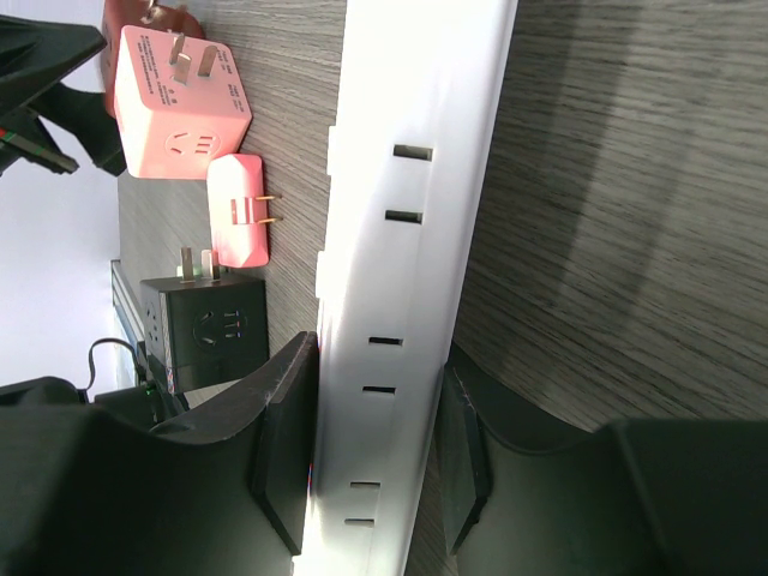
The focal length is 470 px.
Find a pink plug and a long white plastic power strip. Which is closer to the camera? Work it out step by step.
Pink plug: at (241, 219), depth: about 26.5 cm
Long white plastic power strip: at (423, 60), depth: about 9.0 cm
Depths: 9.0 < 26.5
Answer: long white plastic power strip
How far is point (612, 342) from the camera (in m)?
0.120
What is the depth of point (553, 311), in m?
0.132
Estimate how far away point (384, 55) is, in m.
0.090
